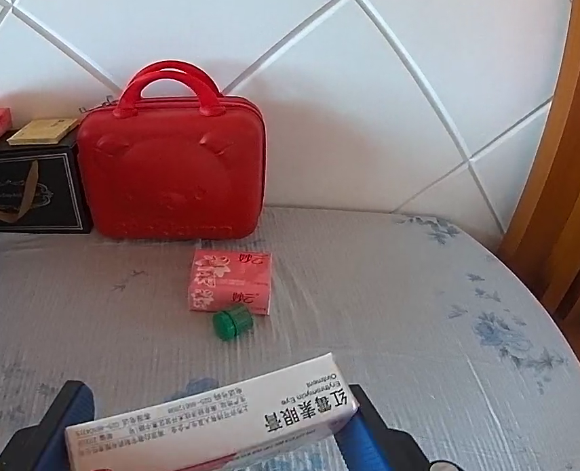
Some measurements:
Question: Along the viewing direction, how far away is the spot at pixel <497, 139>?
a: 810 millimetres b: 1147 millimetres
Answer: a

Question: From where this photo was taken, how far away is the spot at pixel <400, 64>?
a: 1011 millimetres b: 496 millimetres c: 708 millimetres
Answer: c

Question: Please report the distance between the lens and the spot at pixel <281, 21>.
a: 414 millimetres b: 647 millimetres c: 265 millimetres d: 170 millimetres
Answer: b

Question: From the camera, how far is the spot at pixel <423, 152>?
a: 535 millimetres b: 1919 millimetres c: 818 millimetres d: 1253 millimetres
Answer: c

